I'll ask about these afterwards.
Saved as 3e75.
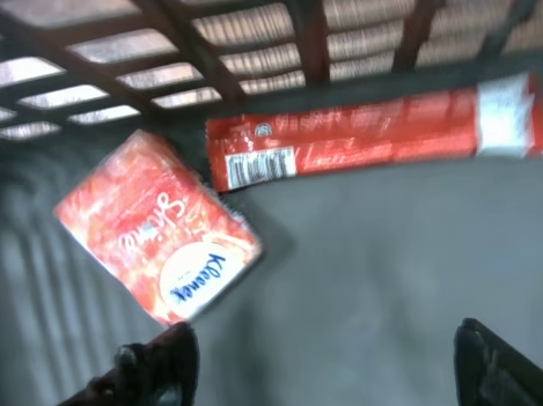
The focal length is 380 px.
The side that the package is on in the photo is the left.
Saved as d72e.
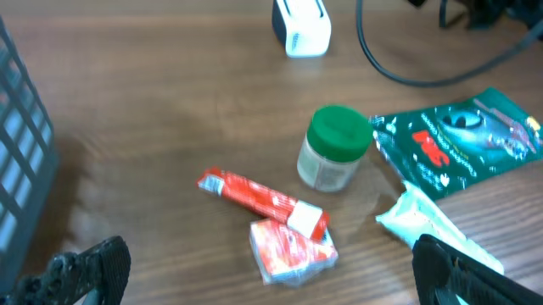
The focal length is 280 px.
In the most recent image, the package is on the right.
